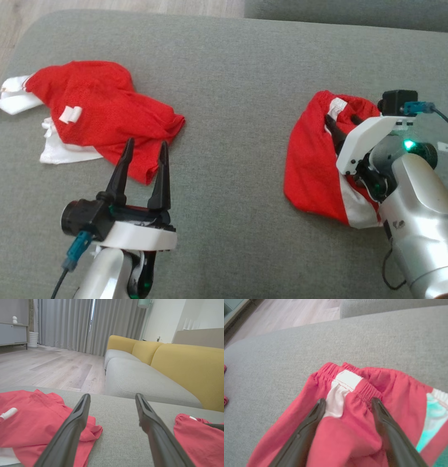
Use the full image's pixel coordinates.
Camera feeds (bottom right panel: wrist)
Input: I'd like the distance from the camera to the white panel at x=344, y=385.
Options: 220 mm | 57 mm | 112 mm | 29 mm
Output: 112 mm
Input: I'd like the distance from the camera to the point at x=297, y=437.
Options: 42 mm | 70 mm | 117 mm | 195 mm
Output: 70 mm
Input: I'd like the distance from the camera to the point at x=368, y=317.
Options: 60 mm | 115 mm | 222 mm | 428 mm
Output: 222 mm
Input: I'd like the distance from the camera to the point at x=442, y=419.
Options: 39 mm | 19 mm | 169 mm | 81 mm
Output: 81 mm
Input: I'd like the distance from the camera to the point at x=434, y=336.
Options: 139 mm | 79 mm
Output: 139 mm
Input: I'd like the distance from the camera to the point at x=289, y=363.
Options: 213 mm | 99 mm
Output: 213 mm
